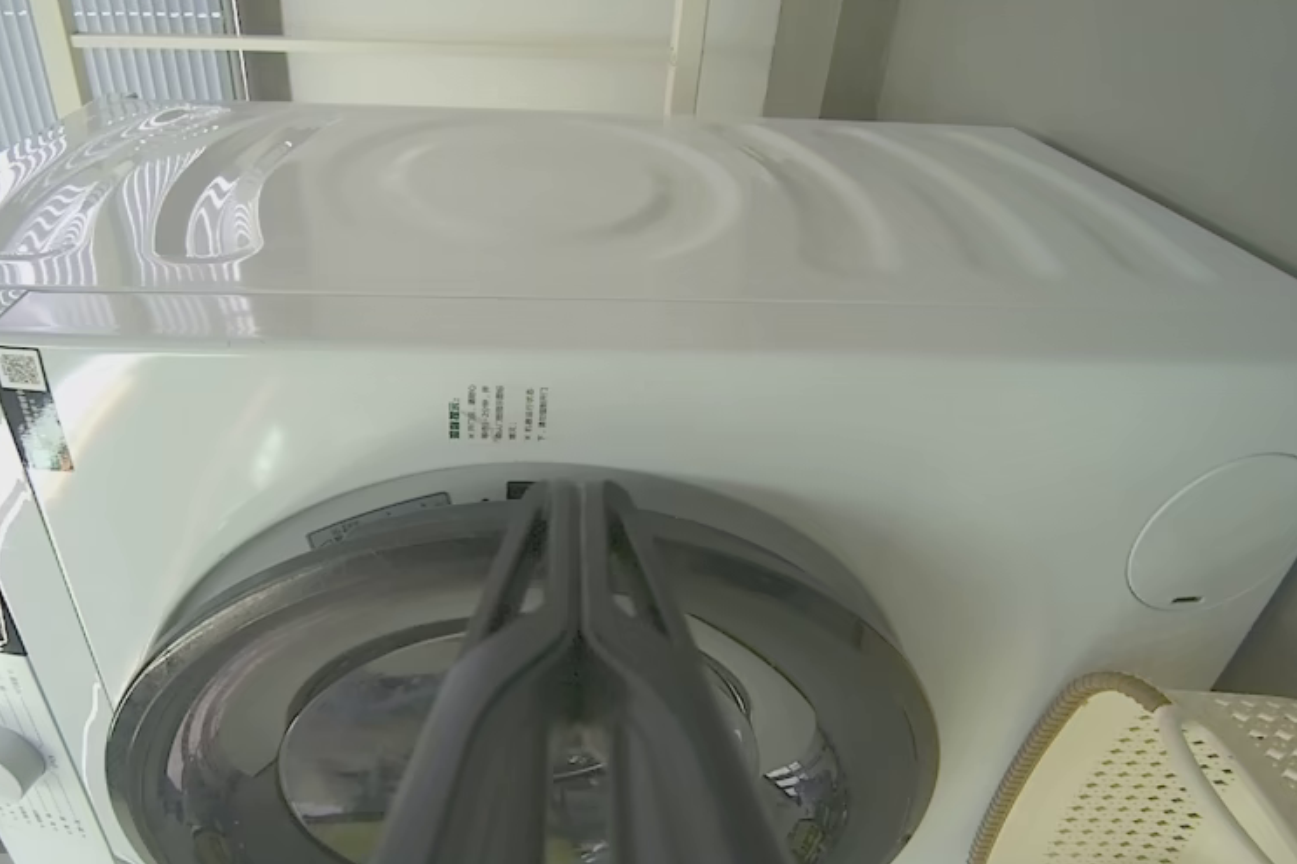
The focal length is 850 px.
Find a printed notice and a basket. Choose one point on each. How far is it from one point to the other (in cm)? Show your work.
Printed notice: pixel (494, 411), depth ~ 37.4 cm
Basket: pixel (1147, 850), depth ~ 52.7 cm
Difference in the image plane ~ 49.9 cm
Depth difference = 52.7 - 37.4 = 15.3 cm
Total distance = sqrt(difference in the image plane**2 + depth difference**2) = sqrt(49.9**2 + 15.3**2) = 52.2 cm
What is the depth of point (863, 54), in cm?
94.8
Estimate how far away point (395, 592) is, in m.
0.377
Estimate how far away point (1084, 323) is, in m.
0.392
